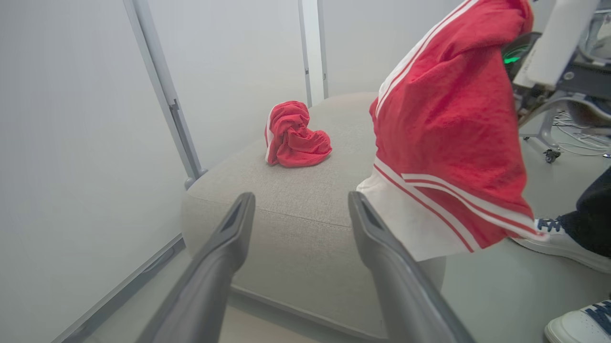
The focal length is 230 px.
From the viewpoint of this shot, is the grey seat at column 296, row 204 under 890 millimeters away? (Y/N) Y.
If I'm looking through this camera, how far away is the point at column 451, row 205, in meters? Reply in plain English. The estimated depth of the point at column 451, row 205 from the camera is 0.203 meters.
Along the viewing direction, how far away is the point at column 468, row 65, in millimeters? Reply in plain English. Seen from the camera, the point at column 468, row 65 lies at a depth of 156 millimeters.
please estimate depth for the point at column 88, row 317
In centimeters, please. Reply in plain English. The point at column 88, row 317 lies at roughly 53.0 centimeters from the camera.
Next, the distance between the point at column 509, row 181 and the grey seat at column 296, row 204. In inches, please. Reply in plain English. The estimated distance from the grey seat at column 296, row 204 to the point at column 509, row 181 is 11.1 inches.
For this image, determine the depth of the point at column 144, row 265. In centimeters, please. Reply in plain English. From where the picture was taken, the point at column 144, row 265 is about 66.3 centimeters away.
